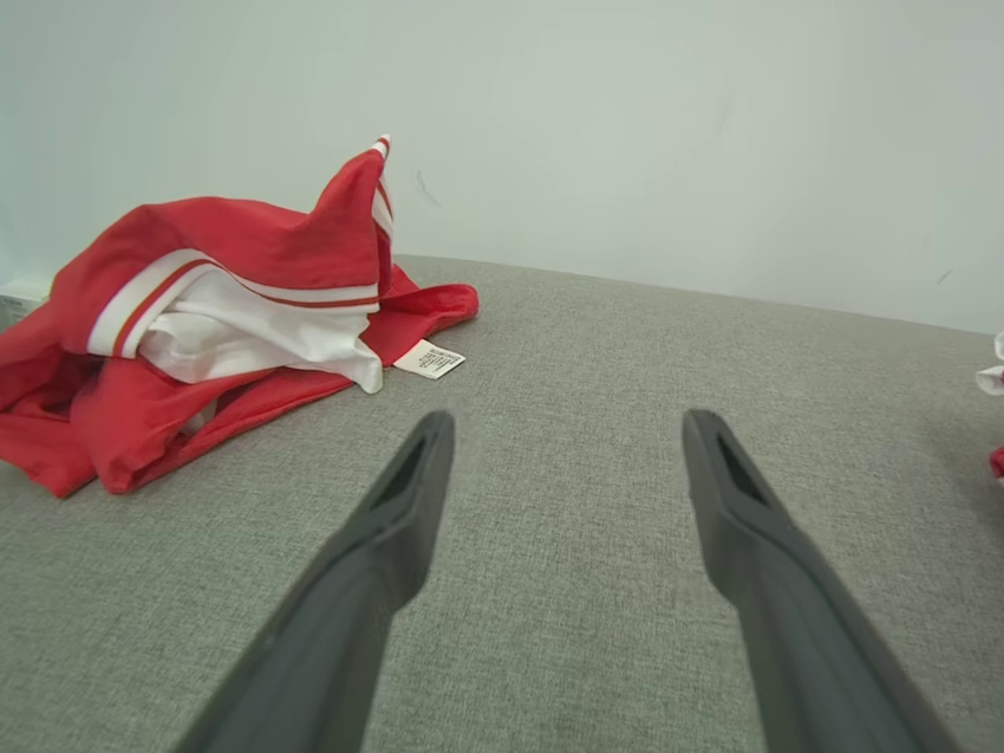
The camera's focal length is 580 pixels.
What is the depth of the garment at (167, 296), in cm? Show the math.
Real size ≈ 10.3 cm
Edges: (133, 211), (225, 439)
Apparent size = √((225 - 133)² + (439 - 211)²) = 246 px
Distance from the camera = focal length · real size / apparent size = 580 · 10.3 / 246 = 24.3 cm
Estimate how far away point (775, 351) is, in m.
0.352
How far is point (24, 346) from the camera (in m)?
0.234
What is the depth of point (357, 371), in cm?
28.9
